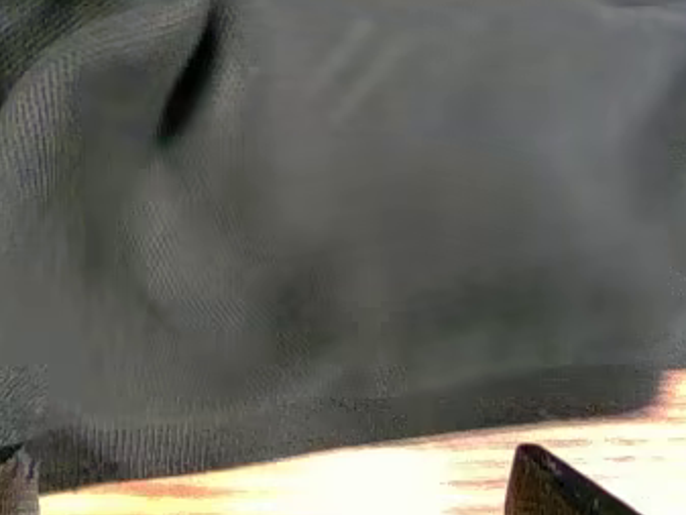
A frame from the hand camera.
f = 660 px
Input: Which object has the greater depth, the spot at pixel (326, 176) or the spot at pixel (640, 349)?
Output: the spot at pixel (640, 349)
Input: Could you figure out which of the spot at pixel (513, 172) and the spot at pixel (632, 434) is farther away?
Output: The spot at pixel (632, 434), I'd say.
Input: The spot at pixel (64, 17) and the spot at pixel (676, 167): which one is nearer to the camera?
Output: Going with the spot at pixel (64, 17).
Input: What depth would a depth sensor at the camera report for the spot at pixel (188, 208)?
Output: 12.8 cm from the camera.
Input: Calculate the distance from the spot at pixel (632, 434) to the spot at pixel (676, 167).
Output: Straight line: 6.9 cm.
